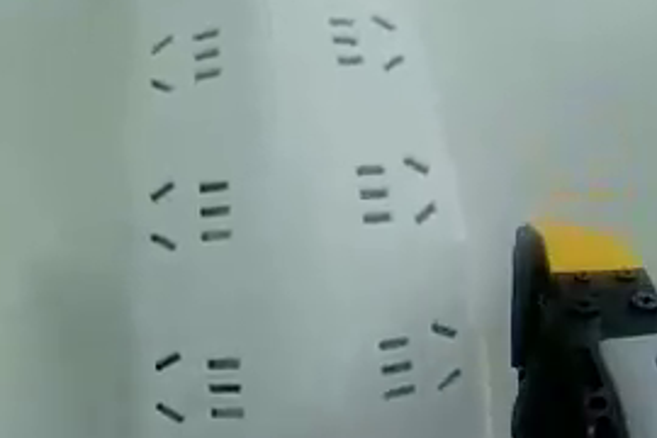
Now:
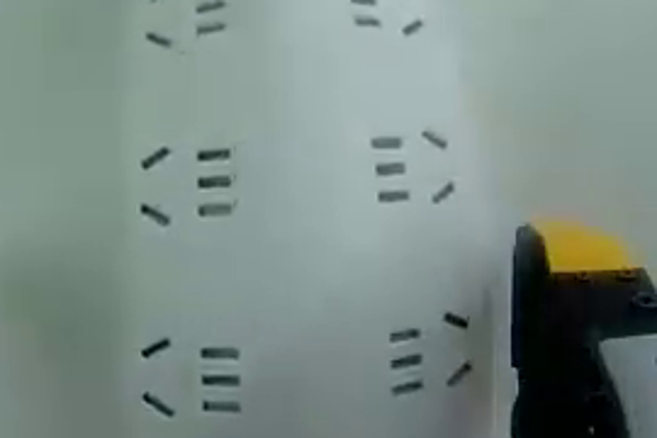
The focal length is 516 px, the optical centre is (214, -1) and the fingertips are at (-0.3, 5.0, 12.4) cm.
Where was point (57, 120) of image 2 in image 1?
[68, 160]
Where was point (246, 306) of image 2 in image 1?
[246, 321]
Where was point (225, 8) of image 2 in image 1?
[219, 55]
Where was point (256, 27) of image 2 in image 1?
[247, 71]
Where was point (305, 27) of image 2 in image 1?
[290, 68]
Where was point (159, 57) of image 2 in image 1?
[160, 101]
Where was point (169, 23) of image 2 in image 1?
[169, 70]
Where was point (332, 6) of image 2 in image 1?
[315, 47]
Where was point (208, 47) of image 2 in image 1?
[205, 91]
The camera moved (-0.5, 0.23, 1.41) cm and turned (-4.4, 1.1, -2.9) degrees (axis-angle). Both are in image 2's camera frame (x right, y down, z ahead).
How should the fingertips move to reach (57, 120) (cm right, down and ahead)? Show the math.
In image 1: (68, 160)
Lens distortion: too large to triangulate
Depth ≈ 15.1 cm
Right of the camera ≈ -4.8 cm
Down from the camera ≈ 3.7 cm
Offset = (right, down, depth) - fingertips = (-4.8, 3.7, 15.1) - (-0.3, 5.0, 12.4) = (-4.5, -1.3, 2.7) cm
Between the fingers? no
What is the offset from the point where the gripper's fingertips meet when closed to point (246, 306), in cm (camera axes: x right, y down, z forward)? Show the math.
In image 1: (246, 321)
Lens distortion: too large to triangulate
Depth ≈ 9.5 cm
Right of the camera ≈ 0.7 cm
Down from the camera ≈ 6.5 cm
Offset = (right, down, depth) - fingertips = (0.7, 6.5, 9.5) - (-0.3, 5.0, 12.4) = (1.0, 1.5, -2.9) cm
Between the fingers? maybe
